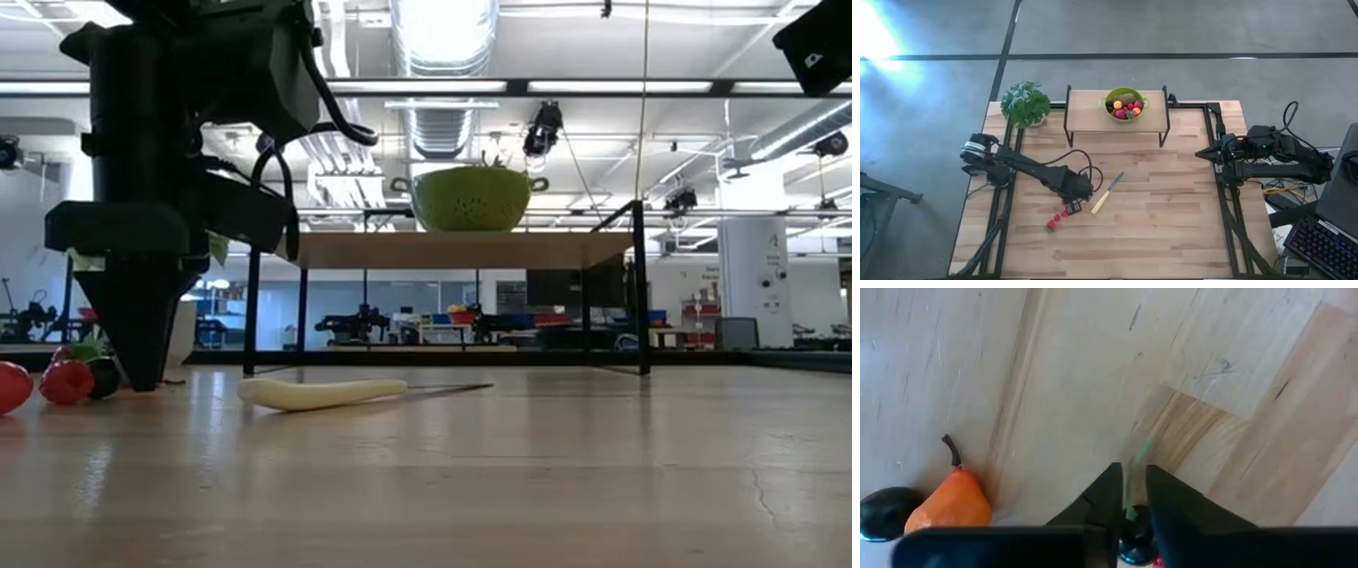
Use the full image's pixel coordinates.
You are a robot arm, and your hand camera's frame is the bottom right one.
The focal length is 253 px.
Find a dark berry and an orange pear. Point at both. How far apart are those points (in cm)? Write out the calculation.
Dark berry: pixel (885, 514), depth: about 11.1 cm
Orange pear: pixel (948, 506), depth: about 10.4 cm
Offset in the image plane: about 3.2 cm
Depth offset = 11.1 - 10.4 = 0.7 cm
Total distance = sqrt(offset in the image plane^2 + depth offset^2) = sqrt(3.2^2 + 0.7^2) = 3.3 cm
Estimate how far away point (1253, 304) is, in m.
0.090
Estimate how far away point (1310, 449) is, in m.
0.104
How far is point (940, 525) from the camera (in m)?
0.102
